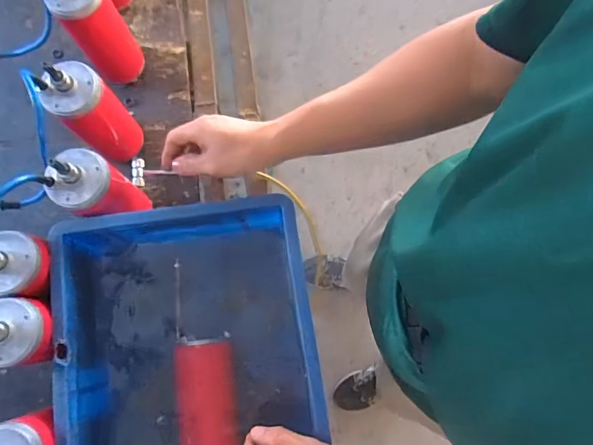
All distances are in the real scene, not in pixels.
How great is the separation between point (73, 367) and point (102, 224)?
167mm

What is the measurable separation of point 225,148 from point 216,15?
120.0 cm

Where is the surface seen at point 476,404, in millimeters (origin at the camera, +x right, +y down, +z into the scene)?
(133, 134, 313)

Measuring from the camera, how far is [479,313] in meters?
0.279

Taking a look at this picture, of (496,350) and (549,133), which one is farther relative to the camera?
(496,350)

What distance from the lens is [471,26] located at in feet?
1.332

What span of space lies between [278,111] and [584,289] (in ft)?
4.610

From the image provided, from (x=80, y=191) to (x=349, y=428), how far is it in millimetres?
1114

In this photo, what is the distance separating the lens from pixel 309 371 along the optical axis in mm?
475

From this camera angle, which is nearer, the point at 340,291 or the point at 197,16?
the point at 197,16

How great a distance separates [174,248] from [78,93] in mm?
230

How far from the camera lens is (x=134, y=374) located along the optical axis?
520mm

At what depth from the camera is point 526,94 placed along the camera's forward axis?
0.890 feet

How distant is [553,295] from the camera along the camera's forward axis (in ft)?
0.763

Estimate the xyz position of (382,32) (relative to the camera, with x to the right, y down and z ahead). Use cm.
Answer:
(32.1, -71.3, 160.9)

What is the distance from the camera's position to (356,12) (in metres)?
1.599

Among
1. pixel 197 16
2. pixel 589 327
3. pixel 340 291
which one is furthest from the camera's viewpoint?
pixel 340 291

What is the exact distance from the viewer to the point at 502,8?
0.313m

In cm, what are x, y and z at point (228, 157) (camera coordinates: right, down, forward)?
(-7.6, -7.4, 47.7)

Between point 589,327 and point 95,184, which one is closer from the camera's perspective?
point 589,327

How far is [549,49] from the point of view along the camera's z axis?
0.880ft

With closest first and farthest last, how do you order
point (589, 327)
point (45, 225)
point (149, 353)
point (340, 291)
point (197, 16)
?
point (589, 327) → point (149, 353) → point (45, 225) → point (197, 16) → point (340, 291)

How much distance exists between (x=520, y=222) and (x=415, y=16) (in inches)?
63.11
